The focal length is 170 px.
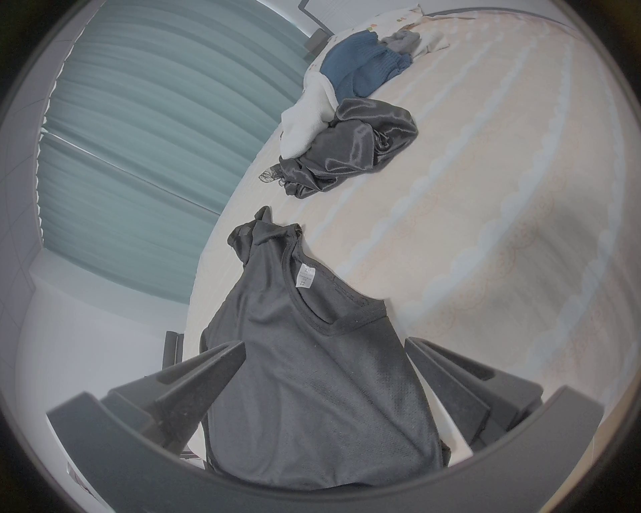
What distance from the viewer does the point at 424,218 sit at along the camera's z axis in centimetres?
12.3

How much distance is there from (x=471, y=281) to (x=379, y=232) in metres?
0.086

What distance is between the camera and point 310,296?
184mm

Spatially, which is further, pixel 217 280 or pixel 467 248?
pixel 217 280

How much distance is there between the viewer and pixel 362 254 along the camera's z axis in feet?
0.518

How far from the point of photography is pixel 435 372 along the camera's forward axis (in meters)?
0.058

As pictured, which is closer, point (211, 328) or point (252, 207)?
point (211, 328)

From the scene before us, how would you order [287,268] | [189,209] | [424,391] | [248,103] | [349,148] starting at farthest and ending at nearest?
1. [189,209]
2. [248,103]
3. [287,268]
4. [349,148]
5. [424,391]

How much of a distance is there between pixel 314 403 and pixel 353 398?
0.154 ft

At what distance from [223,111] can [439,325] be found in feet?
5.369

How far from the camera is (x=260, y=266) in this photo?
288 millimetres

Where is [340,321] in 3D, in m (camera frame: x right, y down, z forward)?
(0.016, 0.051, 0.131)

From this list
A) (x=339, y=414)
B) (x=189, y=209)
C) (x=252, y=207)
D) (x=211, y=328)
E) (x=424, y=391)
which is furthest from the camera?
(x=189, y=209)

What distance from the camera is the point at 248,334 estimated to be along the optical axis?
25.7 centimetres

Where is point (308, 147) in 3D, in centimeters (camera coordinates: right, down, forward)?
(-1.9, -17.7, 25.2)

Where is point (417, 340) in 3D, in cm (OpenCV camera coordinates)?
(5.3, 4.5, 8.1)

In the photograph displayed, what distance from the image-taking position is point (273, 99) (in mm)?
1012

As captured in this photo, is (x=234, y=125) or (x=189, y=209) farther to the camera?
(x=189, y=209)

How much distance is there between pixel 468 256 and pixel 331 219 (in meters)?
0.151

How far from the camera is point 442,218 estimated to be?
0.113m

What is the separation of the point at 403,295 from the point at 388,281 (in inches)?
0.68

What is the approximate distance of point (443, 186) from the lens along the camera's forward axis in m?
0.118

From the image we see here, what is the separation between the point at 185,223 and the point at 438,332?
1.977 m
